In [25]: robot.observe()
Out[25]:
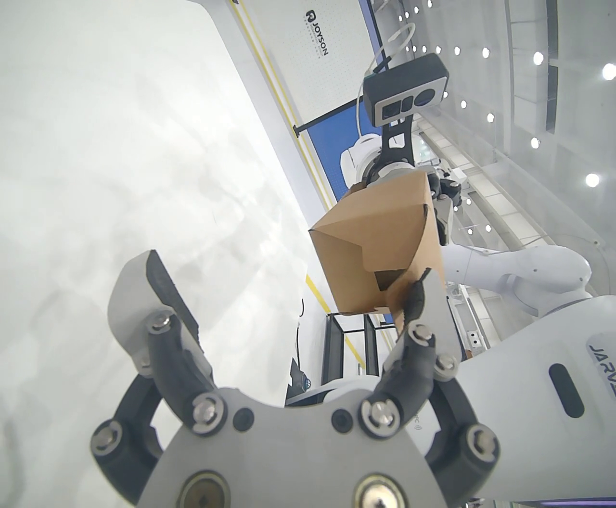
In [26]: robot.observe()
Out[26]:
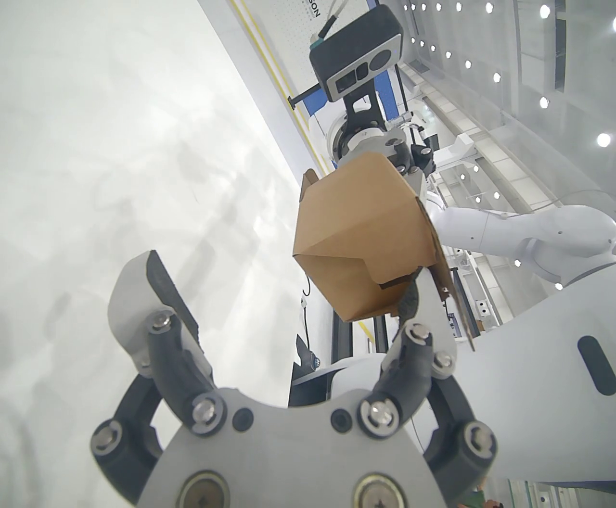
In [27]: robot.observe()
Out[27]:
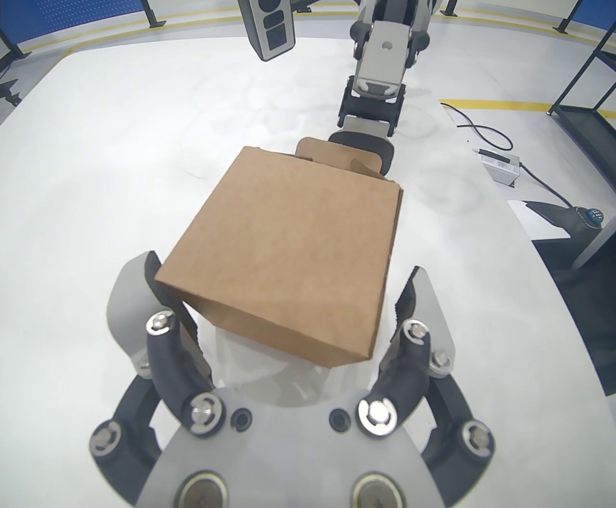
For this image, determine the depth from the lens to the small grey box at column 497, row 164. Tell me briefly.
0.989 metres or so.
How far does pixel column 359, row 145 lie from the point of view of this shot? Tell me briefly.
The camera is 0.180 metres from pixel column 359, row 145.
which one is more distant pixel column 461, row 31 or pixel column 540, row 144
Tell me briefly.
I'd go with pixel column 461, row 31.
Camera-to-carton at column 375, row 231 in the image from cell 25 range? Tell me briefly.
Approximately 0.136 metres.
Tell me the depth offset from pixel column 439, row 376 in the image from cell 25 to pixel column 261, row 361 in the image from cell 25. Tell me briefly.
It's 0.285 metres deeper.
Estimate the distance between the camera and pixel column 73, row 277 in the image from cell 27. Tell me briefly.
Approximately 0.165 metres.
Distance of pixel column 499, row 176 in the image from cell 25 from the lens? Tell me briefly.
It's about 4.778 metres away.
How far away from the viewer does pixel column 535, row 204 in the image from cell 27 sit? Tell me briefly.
Somewhere near 0.525 metres.
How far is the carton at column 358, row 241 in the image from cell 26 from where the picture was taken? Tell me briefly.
The depth is 0.127 metres.
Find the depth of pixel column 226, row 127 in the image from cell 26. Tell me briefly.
I'd say 0.382 metres.
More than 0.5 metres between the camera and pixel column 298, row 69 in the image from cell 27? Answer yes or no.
no
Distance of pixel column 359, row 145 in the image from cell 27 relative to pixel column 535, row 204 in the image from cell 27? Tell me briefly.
The distance is about 0.643 metres.
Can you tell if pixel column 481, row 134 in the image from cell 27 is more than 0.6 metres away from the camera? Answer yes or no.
yes
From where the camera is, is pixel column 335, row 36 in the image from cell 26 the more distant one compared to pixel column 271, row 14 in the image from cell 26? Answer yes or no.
no
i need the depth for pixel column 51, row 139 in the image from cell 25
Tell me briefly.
Estimated at 0.165 metres.
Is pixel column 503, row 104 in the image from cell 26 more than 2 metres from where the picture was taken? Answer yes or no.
yes
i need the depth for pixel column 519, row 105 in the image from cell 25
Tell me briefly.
Somewhere near 3.797 metres.
